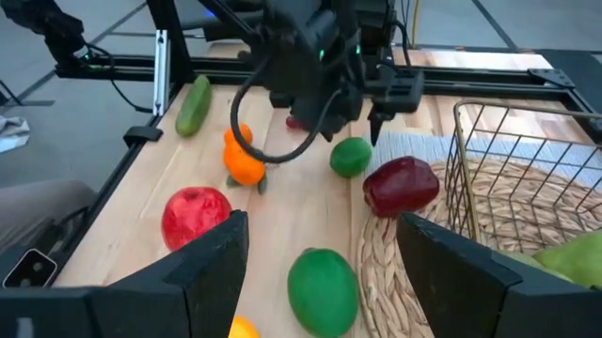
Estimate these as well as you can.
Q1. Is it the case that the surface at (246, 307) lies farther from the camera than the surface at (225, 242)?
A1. Yes

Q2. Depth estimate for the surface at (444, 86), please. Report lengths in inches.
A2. 22.4

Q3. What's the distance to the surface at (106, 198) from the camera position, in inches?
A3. 16.6

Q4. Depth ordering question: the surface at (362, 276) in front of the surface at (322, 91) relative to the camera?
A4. No

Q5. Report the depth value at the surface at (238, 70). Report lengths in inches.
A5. 24.2

